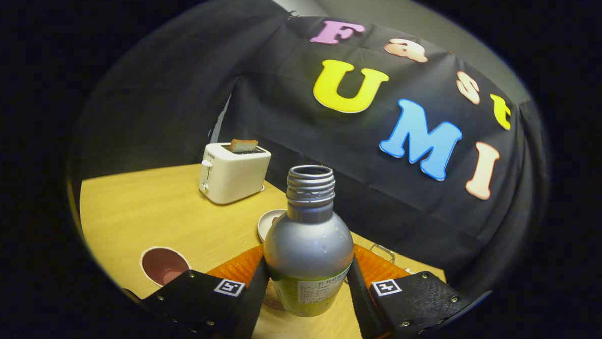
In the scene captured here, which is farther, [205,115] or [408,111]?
[205,115]

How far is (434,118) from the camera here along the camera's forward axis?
488 mm

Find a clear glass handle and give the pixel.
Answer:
(383,252)

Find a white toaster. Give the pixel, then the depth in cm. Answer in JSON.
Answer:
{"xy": [232, 172], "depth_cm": 43.7}

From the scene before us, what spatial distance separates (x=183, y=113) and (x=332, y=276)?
105.1cm

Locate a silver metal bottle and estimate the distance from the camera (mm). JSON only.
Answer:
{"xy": [308, 244], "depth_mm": 86}

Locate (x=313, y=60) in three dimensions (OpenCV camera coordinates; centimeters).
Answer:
(5.3, -65.7, 67.4)

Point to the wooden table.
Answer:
(136, 208)

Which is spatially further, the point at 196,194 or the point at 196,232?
the point at 196,194

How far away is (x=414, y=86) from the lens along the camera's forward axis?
508 millimetres

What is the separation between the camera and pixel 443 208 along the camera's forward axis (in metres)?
0.478

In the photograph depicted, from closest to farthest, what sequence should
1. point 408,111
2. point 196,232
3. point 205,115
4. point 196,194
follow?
point 196,232 → point 196,194 → point 408,111 → point 205,115

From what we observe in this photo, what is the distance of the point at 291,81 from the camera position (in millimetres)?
731

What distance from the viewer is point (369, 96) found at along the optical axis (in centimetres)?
59.2

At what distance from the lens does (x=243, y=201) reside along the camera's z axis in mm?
501

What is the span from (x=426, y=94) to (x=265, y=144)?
0.821m

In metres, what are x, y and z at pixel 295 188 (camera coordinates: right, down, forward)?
(-0.003, 0.012, 0.091)

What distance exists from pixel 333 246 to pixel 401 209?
63.3 centimetres

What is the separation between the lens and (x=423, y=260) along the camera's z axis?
1.612 feet

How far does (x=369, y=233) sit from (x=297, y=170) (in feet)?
2.247

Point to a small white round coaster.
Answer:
[269, 224]

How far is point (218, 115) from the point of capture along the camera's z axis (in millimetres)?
946

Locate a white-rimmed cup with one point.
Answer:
(164,264)
